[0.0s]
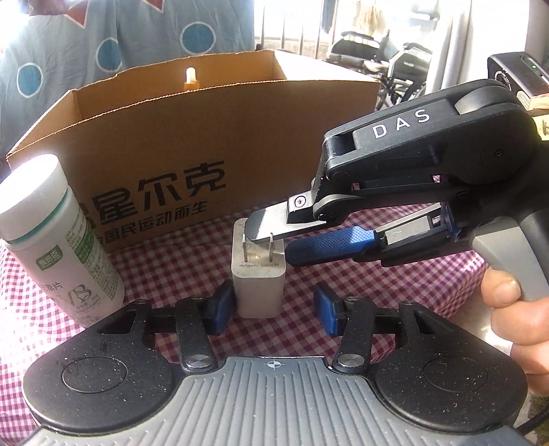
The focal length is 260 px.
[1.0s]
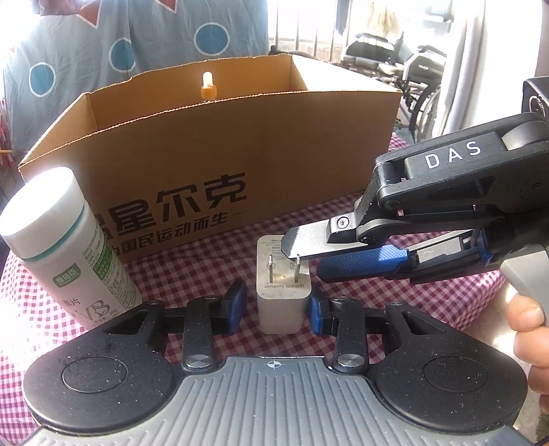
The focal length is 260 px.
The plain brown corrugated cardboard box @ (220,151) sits 6.0 inches from the camera.
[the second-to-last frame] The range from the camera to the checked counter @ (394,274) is 6.8 inches.
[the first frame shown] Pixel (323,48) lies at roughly 57.7 inches from the camera.
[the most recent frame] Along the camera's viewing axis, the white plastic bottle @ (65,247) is 3.2 inches out.
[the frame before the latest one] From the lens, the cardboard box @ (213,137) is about 6.2 inches away.
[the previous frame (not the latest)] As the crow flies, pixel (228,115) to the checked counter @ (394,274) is 6.3 inches.
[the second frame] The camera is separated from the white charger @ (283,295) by 4.5 inches.
